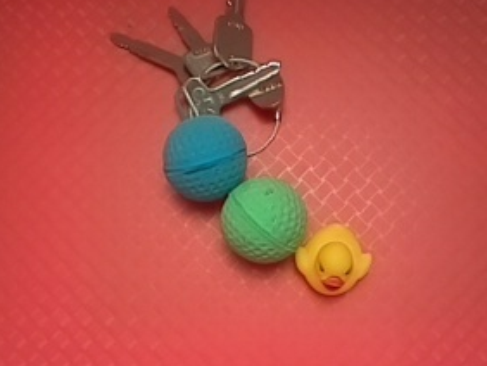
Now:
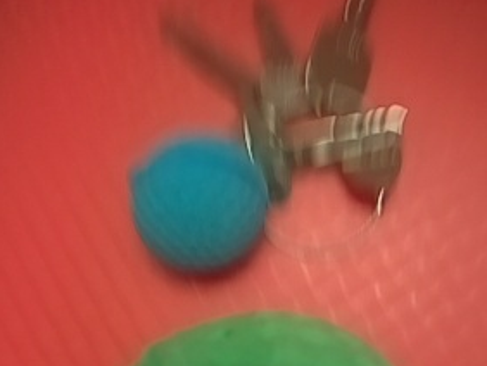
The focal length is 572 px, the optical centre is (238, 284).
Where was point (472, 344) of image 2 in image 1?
[354, 187]
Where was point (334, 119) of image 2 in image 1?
[238, 74]
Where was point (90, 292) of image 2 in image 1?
[113, 218]
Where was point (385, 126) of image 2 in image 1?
[270, 70]
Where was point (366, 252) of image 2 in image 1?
[278, 149]
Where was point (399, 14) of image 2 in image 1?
[262, 0]
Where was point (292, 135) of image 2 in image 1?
[214, 88]
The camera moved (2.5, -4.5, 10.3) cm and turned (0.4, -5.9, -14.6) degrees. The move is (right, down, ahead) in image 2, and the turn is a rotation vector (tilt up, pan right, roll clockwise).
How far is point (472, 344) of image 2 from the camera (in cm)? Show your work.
In image 1: (354, 187)
Lens distortion: small
Corrected for the turn = (354, 187) rotated by (-0.4, 5.9, 14.6) degrees = (437, 229)
Disparity in y = 229 - 344 = -115 px
Pixels from centre = 229 - 284 = -55 px
Depth = (focal length · move down - pixels from centre · move ahead) / disparity = (572 · (-4.5) - (-55) · 10.3) / (-115) = (-2574 - (-566.5)) / (-115) = -2007.5 / (-115) = 17.5 cm
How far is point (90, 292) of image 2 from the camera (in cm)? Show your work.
In image 1: (113, 218)
Lens distortion: small
Corrected for the turn = (113, 218) rotated by (-0.4, 5.9, 14.6) degrees = (193, 201)
Disparity in x = 193 - 90 = 103 px
Pixels from centre = 193 - 238 = -45 px
Depth = (focal length · move right - pixels from centre · move ahead) / disparity = (572 · 2.5 - (-45) · 10.3) / 103 = (1430 - (-463.5)) / 103 = 1893.5 / 103 = 18.4 cm
